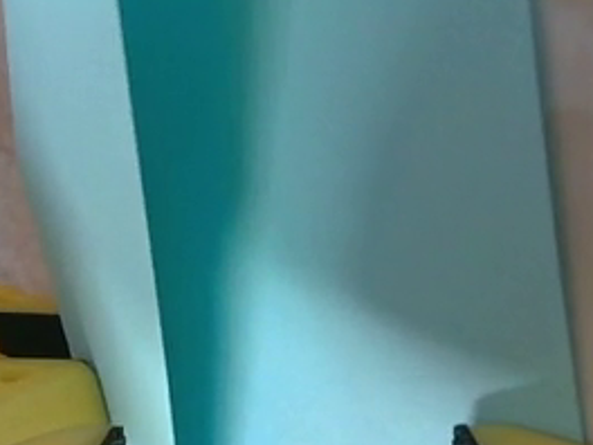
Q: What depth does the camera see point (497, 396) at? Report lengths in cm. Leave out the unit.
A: 9
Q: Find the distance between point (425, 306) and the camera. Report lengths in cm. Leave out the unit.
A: 10
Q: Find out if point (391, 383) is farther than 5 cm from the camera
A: Yes
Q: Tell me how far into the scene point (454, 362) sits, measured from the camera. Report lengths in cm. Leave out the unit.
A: 10
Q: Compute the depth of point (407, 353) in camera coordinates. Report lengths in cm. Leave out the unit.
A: 10
